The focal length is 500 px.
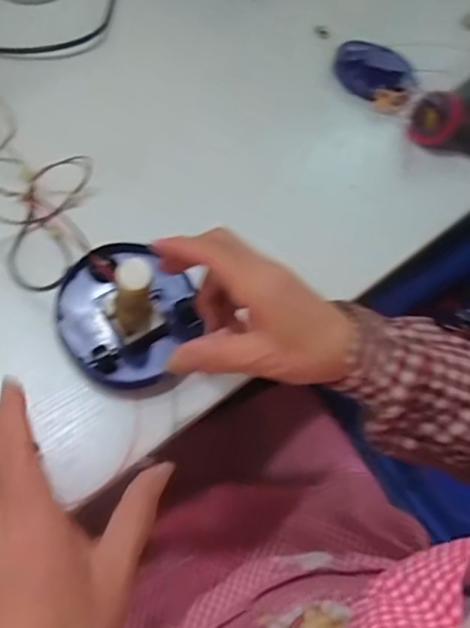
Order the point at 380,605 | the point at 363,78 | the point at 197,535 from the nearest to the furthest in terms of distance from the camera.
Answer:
the point at 380,605 < the point at 197,535 < the point at 363,78

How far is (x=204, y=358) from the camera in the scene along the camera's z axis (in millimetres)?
306

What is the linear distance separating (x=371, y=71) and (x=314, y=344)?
0.450 metres

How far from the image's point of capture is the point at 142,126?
22.37 inches

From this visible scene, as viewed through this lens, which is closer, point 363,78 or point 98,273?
point 98,273

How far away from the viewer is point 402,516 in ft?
1.758

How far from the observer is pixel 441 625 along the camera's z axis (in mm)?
251

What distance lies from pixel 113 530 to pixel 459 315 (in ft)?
2.472

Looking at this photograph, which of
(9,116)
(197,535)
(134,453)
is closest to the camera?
(134,453)

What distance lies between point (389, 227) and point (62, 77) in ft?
1.409

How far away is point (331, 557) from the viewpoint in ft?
1.577

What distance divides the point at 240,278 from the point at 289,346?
49 millimetres

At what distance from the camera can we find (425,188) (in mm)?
592

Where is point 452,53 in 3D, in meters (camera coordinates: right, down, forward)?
(0.271, -0.326, 0.595)

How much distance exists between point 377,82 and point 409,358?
0.428 metres

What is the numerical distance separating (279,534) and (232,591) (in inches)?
3.22

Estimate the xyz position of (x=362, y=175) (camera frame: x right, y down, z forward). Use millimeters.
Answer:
(154, -170, 594)

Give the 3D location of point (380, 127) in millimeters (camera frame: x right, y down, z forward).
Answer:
(173, -224, 578)

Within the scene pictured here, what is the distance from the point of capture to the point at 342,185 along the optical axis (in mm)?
604

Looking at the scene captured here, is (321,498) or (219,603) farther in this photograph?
(321,498)

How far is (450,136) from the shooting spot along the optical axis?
565 mm

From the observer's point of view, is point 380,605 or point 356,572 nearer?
point 380,605

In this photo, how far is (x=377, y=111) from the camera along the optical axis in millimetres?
590
